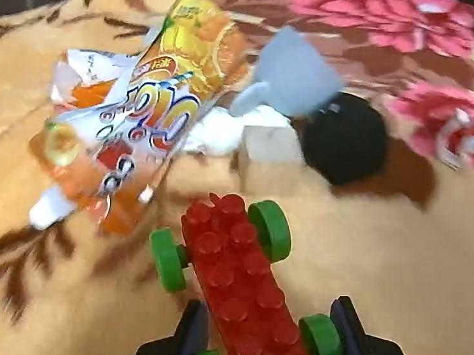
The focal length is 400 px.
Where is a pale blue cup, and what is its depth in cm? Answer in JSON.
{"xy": [294, 79], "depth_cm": 25.4}
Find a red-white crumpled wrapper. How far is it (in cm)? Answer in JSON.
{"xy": [458, 137], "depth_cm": 34.0}
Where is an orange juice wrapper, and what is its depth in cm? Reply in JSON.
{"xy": [141, 108], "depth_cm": 19.4}
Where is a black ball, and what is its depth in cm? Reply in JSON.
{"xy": [346, 143], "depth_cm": 26.7}
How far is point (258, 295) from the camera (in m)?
0.098
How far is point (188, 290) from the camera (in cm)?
18.6
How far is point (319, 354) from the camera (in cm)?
9.3
